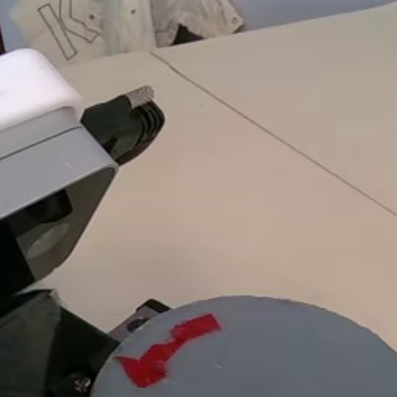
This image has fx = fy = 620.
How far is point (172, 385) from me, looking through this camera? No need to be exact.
About 0.08 m.
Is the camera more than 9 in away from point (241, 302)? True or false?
False.
